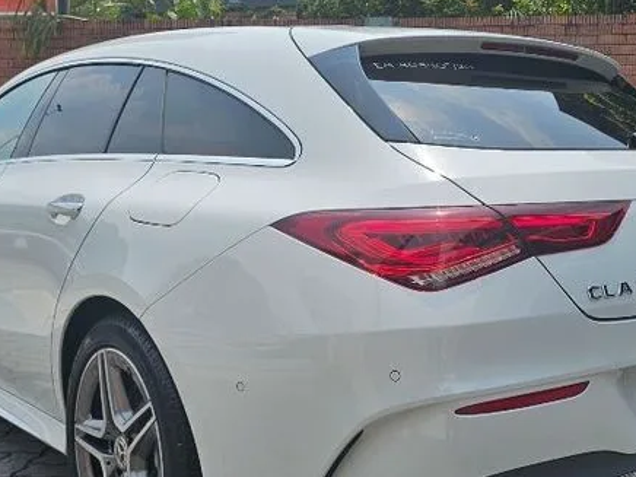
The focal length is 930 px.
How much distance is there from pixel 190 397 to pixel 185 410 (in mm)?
53

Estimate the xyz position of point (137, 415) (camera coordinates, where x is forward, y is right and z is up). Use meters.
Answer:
(2.49, -0.48, -0.47)

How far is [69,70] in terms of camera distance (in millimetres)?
3506

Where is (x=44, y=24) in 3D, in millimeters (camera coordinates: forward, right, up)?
(7962, -2314, 1818)

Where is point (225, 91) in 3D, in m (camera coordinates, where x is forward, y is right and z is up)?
(2.63, -0.26, 0.42)

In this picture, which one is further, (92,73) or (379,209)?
(92,73)

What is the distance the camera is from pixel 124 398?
2596 mm

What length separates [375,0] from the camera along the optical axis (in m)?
16.3

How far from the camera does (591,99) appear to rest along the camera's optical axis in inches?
108

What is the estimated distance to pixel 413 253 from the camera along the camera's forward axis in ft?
6.44

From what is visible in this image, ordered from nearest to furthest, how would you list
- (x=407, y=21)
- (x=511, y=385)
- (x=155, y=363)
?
(x=511, y=385) < (x=155, y=363) < (x=407, y=21)

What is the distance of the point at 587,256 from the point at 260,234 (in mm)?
740

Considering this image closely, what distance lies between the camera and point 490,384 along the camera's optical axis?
1913mm

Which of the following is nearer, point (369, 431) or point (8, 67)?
point (369, 431)

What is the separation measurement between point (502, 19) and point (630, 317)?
5893 millimetres

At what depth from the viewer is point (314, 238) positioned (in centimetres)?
206

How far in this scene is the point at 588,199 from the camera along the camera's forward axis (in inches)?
82.7

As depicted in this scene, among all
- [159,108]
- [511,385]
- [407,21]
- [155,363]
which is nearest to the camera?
[511,385]

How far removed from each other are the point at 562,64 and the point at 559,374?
4.09 feet

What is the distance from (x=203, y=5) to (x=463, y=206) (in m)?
7.42

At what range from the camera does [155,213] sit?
8.17 feet

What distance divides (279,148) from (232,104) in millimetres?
297

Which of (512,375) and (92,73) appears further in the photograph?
(92,73)
